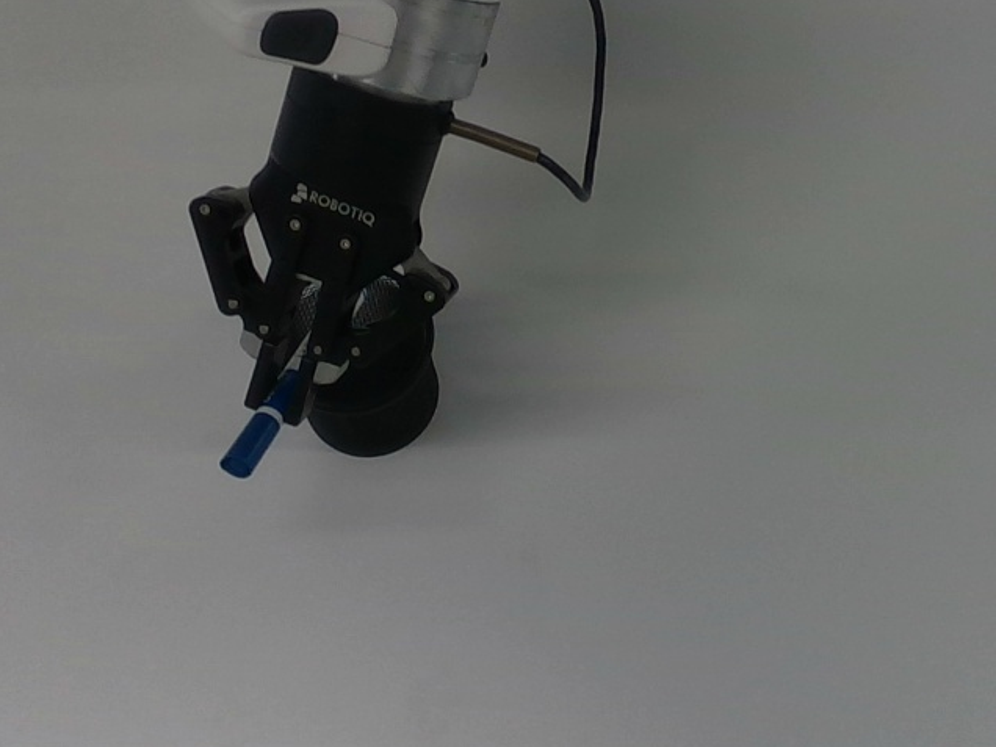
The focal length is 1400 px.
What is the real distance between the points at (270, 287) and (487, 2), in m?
0.172
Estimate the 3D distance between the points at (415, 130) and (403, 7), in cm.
6.0
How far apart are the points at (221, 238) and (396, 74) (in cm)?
13.1
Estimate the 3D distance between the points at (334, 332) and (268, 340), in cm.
3.6
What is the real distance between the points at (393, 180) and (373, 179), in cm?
1.0
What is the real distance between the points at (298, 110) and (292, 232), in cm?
6.1
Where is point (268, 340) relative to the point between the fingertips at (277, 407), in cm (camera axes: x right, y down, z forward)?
-0.1, -3.5, -1.6
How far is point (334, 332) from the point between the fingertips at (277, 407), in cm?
5.9
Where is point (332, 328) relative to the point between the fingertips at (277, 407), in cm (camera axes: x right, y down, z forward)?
3.3, -4.2, -2.8
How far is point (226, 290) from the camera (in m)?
0.667
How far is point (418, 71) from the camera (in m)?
0.603
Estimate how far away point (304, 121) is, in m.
0.618
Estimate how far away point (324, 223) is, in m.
0.652
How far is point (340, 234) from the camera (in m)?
0.643
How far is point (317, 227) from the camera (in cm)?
65.3
